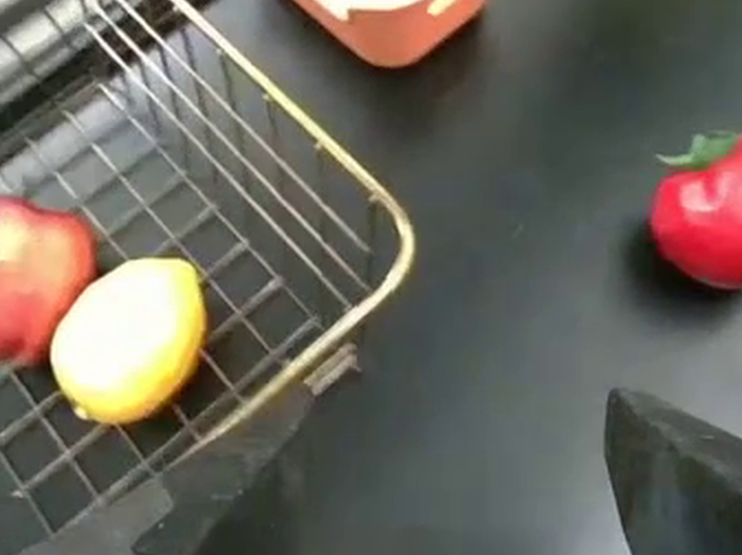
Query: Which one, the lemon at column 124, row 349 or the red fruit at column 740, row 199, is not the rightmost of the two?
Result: the lemon
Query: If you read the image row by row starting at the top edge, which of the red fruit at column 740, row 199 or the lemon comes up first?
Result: the red fruit
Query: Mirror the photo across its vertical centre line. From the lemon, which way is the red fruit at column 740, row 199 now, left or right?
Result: left
